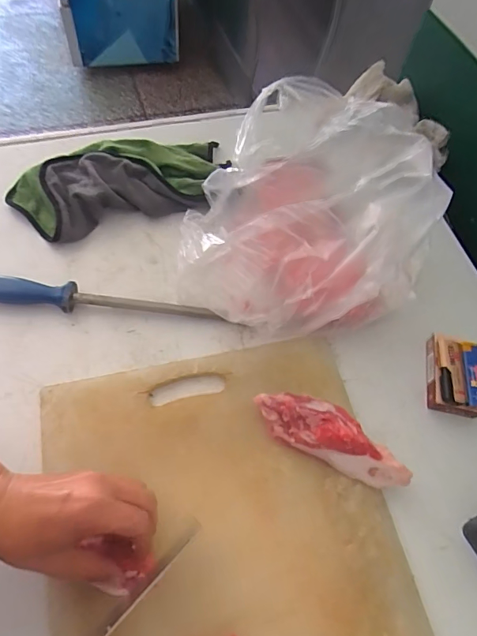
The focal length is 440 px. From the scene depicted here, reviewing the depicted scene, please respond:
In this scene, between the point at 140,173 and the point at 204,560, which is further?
the point at 140,173

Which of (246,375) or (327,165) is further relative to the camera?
(327,165)

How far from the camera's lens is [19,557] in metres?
0.333

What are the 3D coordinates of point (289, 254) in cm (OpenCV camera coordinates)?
(5.4, -6.7, 46.7)

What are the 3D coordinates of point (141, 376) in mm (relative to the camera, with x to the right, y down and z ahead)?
(-107, 65, 490)

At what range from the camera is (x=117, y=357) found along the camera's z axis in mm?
506

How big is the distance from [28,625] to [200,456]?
8.05 inches

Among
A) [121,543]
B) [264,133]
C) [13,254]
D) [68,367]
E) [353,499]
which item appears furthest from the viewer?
[264,133]

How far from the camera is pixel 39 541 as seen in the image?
33.3cm

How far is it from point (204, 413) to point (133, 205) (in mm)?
303

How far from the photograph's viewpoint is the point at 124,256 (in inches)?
22.61

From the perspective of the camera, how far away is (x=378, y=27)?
1.302 meters

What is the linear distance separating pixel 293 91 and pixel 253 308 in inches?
15.10

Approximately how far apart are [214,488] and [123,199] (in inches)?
15.12

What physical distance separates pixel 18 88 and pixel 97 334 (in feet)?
6.430

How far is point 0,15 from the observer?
2259 mm

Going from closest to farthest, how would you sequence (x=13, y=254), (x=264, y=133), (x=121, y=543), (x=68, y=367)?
(x=121, y=543) → (x=68, y=367) → (x=13, y=254) → (x=264, y=133)

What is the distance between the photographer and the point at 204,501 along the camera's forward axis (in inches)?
17.14

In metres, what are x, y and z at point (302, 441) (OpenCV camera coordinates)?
(0.067, 0.128, 0.459)

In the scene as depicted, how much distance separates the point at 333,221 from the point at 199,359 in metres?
0.212

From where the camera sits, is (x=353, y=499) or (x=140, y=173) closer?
(x=353, y=499)

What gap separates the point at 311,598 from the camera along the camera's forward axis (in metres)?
0.405

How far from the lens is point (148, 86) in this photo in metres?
2.097
